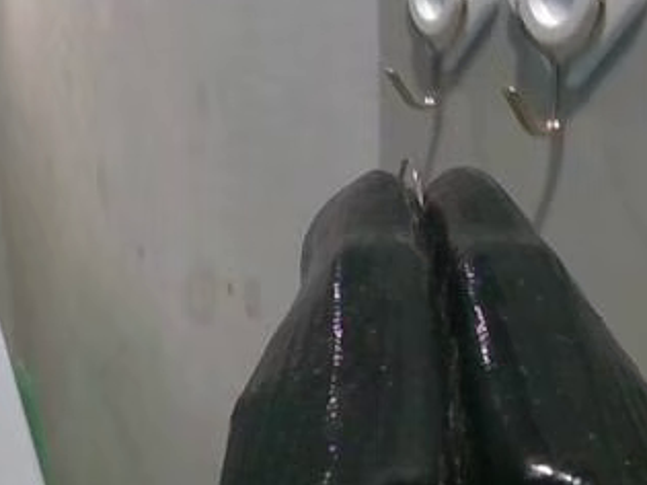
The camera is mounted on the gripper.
Looking at this photo, what's the depth of the surface at 165,354, in centimeters? Round it.
~68 cm

How far into the scene is the surface at 140,333, counting from the camera, in centimeters? Round it.
~77 cm

Where along the depth axis is the surface at 220,194, counting from the camera, in centimeters? Round it.
~51 cm

How far back from the lens is the surface at 368,42, in centimeters? Round it.
~32 cm

Is it the surface at 321,368 or the surface at 126,348 that's farther from the camera?
The surface at 126,348

Does the surface at 101,237 lie beyond 200 cm of the camera?
No

How far do you reckon the surface at 368,42 is from the surface at 321,368, in centimeters? Round it.
~27 cm

